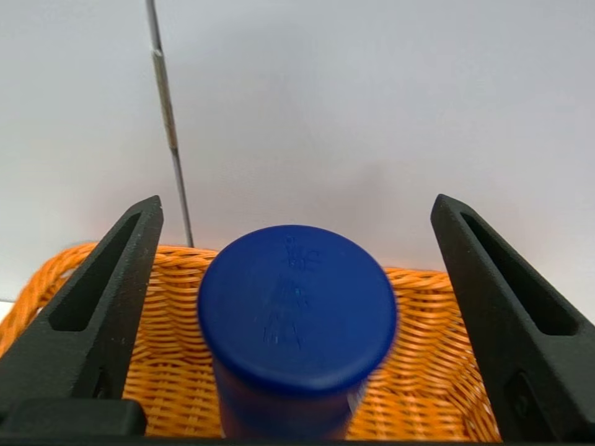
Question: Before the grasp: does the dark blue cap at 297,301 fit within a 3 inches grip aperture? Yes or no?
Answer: Yes.

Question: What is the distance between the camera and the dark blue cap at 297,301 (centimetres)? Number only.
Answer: 9.7

